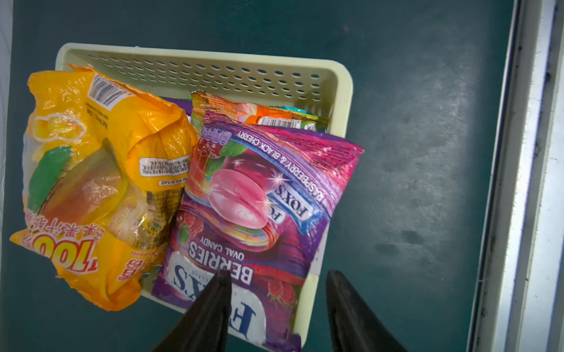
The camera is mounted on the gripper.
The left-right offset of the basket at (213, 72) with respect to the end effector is 5.8 cm left.
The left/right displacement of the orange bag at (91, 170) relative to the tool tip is 14.2 cm left.
